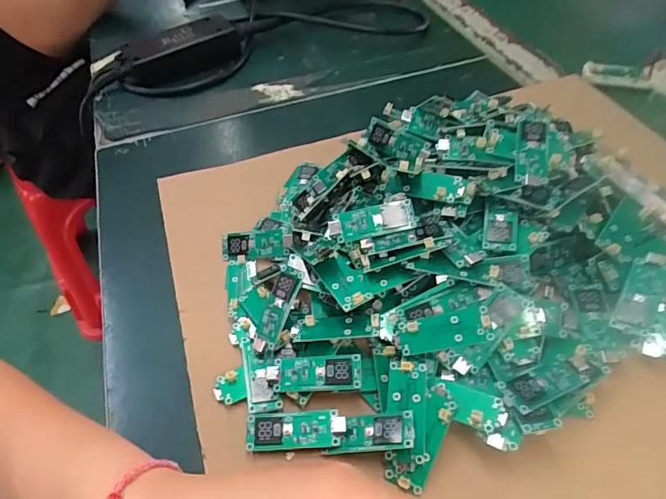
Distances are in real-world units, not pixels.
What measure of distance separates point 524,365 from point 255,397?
14.3 centimetres

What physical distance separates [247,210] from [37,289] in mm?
1049

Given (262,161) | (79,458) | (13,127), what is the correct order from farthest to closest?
(13,127), (262,161), (79,458)

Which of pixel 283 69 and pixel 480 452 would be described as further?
pixel 283 69

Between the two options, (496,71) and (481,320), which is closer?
(481,320)

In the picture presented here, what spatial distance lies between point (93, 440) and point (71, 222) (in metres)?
0.834

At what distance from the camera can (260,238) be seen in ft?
1.081

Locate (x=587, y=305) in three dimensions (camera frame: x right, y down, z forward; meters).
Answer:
(0.148, 0.033, 0.295)

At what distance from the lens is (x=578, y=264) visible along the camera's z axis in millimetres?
317

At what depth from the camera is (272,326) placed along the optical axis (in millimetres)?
279

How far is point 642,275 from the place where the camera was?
29.3cm

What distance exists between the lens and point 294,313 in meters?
0.290

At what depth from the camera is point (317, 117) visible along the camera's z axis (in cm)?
46.7

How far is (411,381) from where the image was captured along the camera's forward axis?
25.2 centimetres

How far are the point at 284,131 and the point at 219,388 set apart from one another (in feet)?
0.881

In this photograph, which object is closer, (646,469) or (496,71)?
(646,469)

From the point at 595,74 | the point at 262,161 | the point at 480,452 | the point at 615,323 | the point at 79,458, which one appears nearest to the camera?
the point at 79,458

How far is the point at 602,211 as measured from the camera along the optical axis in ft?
1.019

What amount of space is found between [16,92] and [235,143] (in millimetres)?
471

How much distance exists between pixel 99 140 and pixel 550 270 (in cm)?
38.5

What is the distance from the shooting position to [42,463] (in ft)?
0.657

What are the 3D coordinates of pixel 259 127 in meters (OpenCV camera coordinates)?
(-0.070, -0.115, 0.451)

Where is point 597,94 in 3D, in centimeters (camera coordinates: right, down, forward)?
(25.0, -14.8, 48.0)
